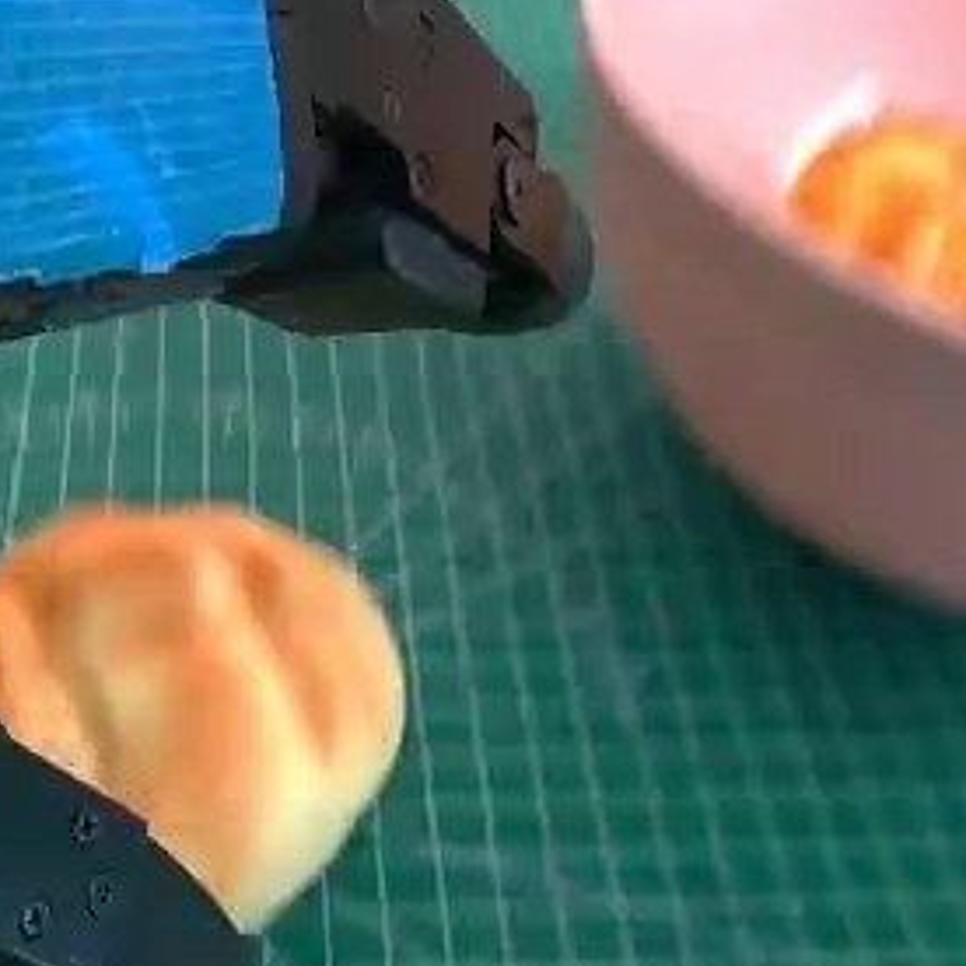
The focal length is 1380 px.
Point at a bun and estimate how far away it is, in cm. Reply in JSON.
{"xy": [194, 701], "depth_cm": 19.5}
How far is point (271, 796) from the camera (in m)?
0.192
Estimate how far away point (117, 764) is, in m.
0.189
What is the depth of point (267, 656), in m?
0.205
